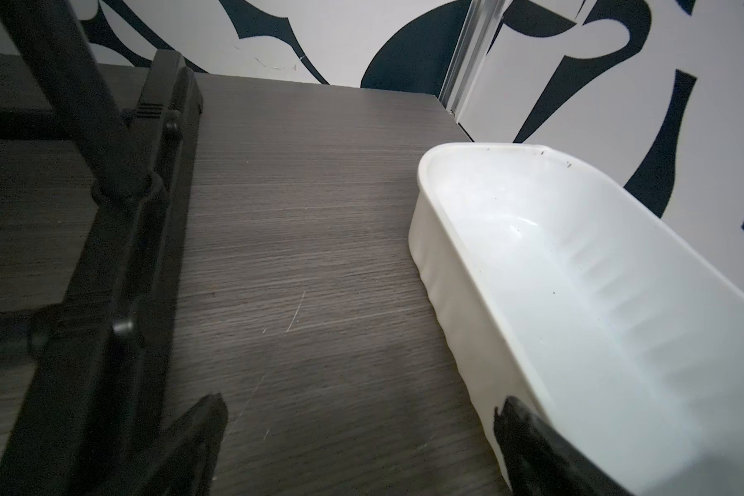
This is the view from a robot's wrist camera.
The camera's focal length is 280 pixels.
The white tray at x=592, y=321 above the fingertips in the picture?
yes
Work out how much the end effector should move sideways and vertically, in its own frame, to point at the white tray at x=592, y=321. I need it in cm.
16.0 right, 4.5 down
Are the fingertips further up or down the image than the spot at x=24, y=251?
down
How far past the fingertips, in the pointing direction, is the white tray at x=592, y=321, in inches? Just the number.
3.8
